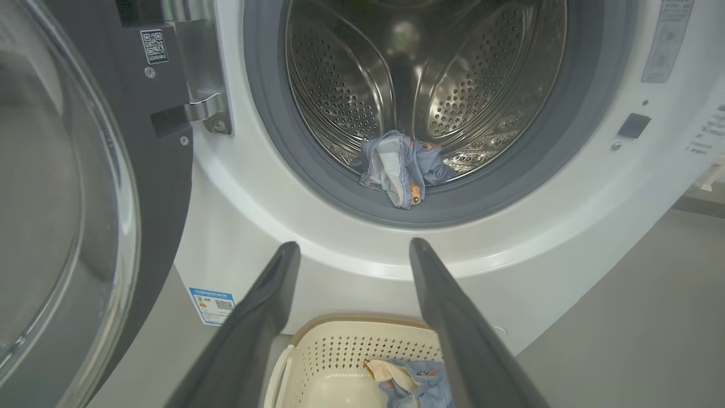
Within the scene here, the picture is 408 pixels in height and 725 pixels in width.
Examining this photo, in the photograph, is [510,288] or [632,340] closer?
[510,288]

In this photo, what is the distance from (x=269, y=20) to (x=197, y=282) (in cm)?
36.6

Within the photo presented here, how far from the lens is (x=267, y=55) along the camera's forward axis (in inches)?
8.96

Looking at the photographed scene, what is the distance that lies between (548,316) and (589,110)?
333mm

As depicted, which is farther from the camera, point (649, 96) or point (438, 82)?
point (438, 82)

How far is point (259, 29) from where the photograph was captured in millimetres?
216

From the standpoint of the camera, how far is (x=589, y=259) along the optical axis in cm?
34.8

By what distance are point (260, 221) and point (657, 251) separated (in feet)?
3.841

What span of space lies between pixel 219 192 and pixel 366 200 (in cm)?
16.0

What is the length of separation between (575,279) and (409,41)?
0.461m

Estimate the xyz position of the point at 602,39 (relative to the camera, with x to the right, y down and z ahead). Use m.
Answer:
(0.194, -0.123, 0.218)

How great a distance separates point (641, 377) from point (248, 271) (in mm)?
765

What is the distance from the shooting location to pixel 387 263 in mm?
385

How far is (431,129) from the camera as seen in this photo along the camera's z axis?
61.4 centimetres

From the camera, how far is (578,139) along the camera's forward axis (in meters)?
0.265

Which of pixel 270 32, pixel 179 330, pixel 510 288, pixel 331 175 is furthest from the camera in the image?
pixel 179 330

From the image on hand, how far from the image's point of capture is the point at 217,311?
17.73 inches

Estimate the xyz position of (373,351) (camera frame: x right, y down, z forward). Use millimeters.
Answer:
(21, 258, 459)

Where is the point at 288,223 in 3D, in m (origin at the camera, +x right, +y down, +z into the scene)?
(-0.088, 0.036, 0.345)

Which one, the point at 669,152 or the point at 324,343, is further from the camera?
the point at 324,343

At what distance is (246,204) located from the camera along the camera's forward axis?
0.317m

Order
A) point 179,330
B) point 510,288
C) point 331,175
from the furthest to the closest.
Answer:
point 179,330, point 510,288, point 331,175

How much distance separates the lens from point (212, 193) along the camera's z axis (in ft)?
0.988
